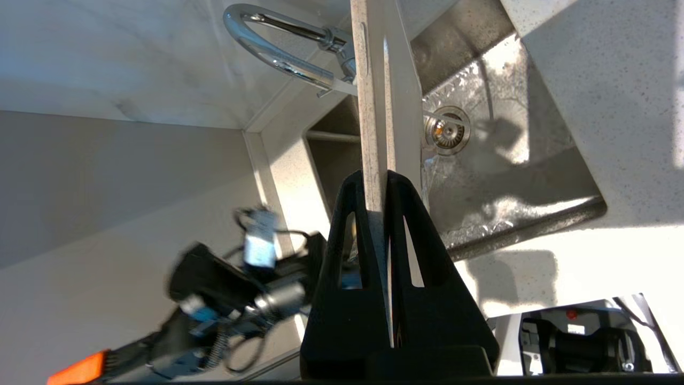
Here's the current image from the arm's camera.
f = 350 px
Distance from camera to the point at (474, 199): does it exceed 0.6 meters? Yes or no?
yes

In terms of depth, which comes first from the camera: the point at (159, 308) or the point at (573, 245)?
the point at (573, 245)

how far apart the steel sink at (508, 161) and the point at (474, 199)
about 0.113 meters

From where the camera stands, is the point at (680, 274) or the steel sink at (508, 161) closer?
the point at (680, 274)

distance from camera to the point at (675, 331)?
about 0.422 meters

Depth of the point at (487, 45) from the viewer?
about 0.765 meters

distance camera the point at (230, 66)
about 0.807 meters

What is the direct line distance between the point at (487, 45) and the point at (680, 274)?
about 0.564 meters

